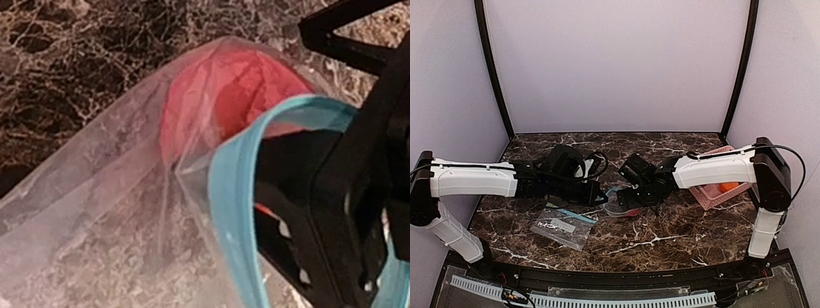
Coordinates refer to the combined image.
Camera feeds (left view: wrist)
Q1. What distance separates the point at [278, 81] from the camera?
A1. ~20.3 cm

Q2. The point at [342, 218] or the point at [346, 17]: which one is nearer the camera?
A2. The point at [342, 218]

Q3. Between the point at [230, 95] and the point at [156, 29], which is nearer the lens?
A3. The point at [230, 95]

